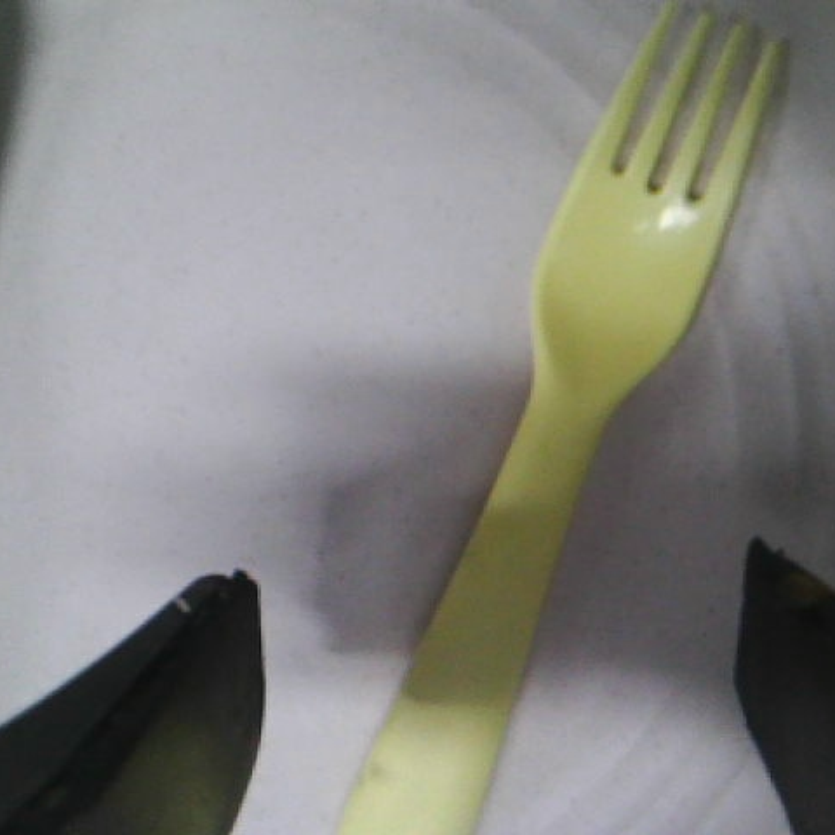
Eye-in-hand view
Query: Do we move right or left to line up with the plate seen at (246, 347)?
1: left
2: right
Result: 1
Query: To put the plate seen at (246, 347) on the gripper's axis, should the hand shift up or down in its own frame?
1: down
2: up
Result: 2
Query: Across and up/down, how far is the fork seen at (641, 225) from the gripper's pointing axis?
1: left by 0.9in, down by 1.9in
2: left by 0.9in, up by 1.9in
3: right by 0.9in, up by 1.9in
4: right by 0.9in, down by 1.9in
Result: 3
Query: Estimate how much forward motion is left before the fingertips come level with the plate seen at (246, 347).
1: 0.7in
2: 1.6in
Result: 2
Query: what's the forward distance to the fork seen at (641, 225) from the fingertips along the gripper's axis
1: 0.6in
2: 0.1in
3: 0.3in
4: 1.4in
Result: 4
